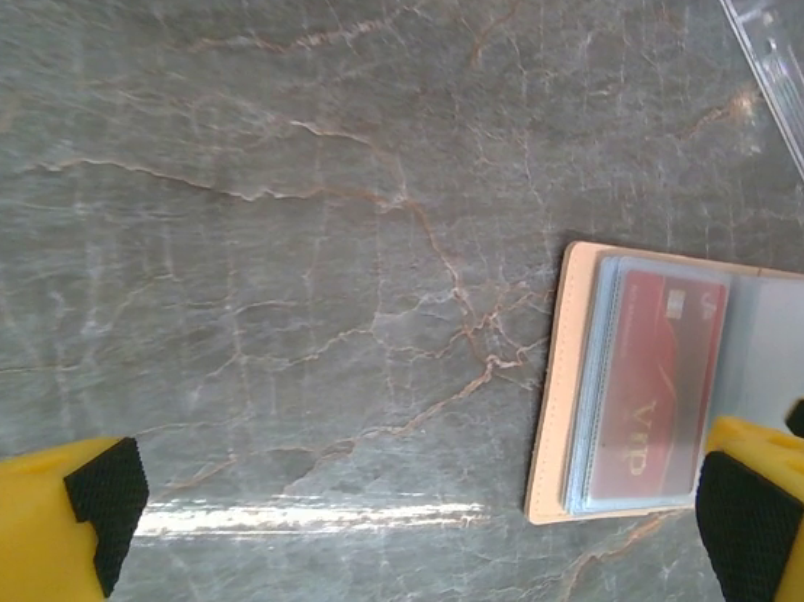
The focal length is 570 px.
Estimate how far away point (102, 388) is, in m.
0.154
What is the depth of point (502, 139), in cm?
19.4
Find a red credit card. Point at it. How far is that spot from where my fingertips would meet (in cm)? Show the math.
Where the fingertips would meet: pixel (421, 466), depth ≈ 9.4 cm
Red credit card: pixel (671, 315), depth ≈ 21.8 cm
Ahead = object depth − fingertip depth = 21.8 − 9.4 = 12.4 cm
Right of the fingertips ≈ 9.8 cm
Down from the fingertips ≈ -1.2 cm
Distance = √(ahead² + right² + down²) = √(12.4² + 9.8² + (-1.2)²) = 15.9 cm
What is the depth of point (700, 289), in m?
0.223
